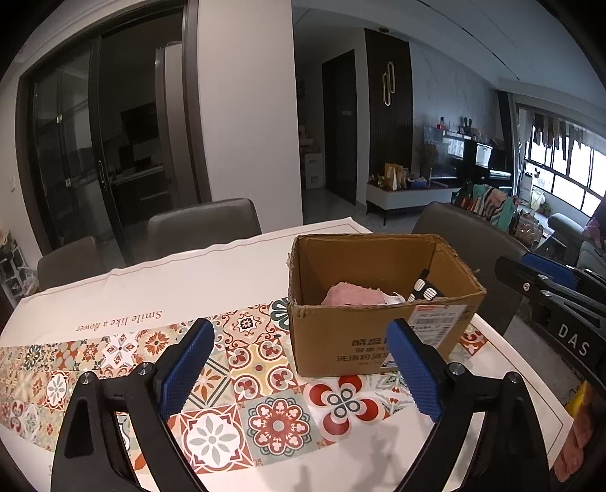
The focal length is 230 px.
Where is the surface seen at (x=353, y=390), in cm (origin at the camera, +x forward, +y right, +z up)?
(27.7, 7.3, -18.2)

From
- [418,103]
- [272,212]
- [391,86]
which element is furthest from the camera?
[418,103]

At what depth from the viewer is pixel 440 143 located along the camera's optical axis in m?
2.445

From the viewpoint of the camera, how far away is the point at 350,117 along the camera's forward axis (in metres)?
2.566

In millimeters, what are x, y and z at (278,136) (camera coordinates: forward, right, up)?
(1287, -130, 745)

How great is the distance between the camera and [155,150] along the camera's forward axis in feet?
8.926

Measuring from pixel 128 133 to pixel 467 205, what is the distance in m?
4.074

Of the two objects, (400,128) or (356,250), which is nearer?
(356,250)

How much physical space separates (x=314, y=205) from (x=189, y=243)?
2.528 metres

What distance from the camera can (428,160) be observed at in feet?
7.621

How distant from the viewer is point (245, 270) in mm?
536

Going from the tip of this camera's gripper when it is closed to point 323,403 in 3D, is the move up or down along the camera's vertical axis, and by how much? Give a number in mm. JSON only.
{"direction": "down", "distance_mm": 159}

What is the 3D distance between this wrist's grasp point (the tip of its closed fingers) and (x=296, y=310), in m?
0.091

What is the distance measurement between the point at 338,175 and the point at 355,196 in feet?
1.776

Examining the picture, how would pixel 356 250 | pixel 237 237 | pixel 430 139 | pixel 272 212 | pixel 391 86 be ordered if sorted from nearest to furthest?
pixel 356 250 < pixel 237 237 < pixel 272 212 < pixel 391 86 < pixel 430 139

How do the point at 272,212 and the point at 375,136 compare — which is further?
the point at 375,136

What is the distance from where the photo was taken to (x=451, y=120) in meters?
2.391

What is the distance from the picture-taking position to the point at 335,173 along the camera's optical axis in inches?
130.54

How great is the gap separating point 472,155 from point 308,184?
8.997 ft

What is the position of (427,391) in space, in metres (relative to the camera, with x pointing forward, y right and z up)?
(0.064, 0.046, -0.048)

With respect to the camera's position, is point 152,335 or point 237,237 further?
point 237,237

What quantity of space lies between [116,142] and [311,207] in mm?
3170

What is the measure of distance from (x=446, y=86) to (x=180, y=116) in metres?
3.341

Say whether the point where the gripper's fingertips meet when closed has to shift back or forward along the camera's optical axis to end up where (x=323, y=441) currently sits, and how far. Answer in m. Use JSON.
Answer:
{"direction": "forward", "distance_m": 0.086}

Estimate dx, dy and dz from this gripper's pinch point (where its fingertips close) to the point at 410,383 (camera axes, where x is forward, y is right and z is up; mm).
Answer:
(-52, 46, -17)

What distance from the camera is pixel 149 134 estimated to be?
8.421 ft

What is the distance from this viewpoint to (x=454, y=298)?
0.686ft
